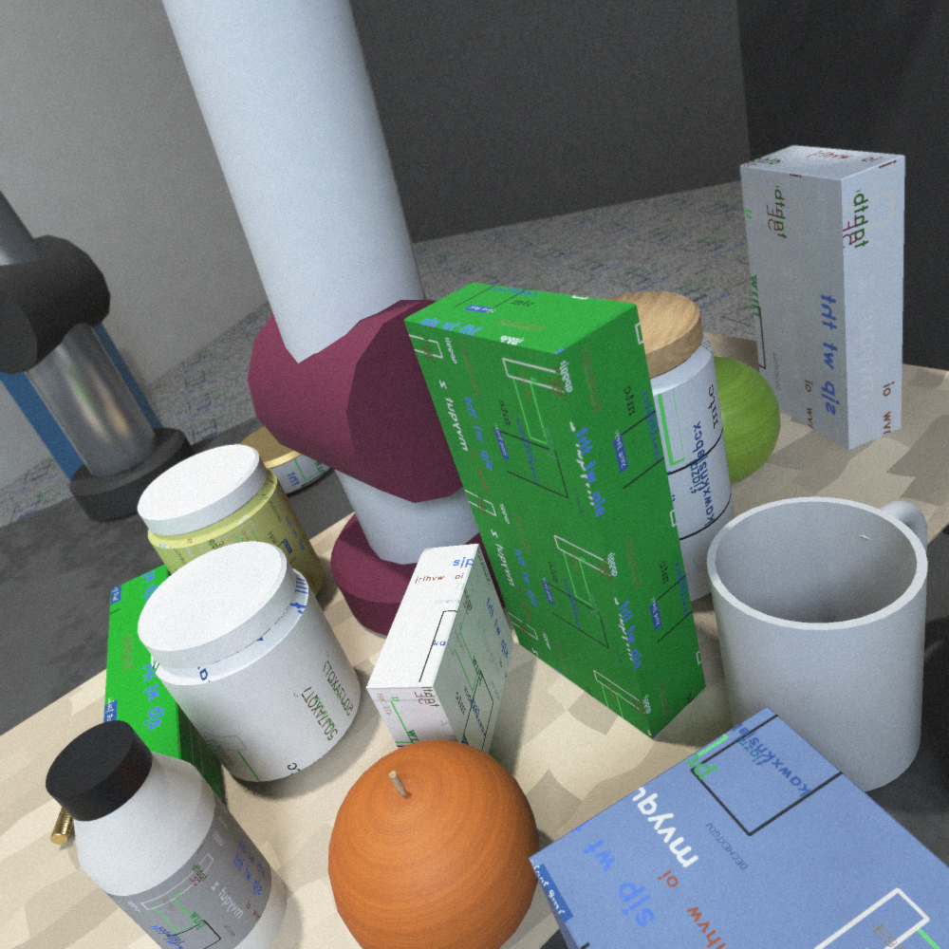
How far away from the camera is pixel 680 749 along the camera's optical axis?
1.016ft

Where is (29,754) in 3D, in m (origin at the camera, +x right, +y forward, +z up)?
(-0.257, 0.426, -0.162)

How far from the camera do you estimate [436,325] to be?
0.28 metres

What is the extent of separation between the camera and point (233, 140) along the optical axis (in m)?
0.31

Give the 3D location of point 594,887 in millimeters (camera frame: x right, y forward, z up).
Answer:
(35, 215, -121)

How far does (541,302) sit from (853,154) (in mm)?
242

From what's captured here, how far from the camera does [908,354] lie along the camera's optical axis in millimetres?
799

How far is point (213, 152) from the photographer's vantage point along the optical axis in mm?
3452

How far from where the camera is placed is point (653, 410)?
25.7cm

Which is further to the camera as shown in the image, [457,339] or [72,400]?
[72,400]

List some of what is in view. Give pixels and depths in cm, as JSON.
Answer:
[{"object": "box", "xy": [828, 286], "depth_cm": 40.1}, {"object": "mug", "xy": [828, 664], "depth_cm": 24.0}]

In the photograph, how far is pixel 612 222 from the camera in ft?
10.34

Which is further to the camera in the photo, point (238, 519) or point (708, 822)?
point (238, 519)

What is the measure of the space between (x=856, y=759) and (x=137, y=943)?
0.971ft

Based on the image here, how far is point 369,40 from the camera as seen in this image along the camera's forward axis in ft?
11.03

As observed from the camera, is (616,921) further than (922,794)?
No

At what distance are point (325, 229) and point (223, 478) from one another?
16.8cm

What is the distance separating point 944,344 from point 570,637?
0.64 metres
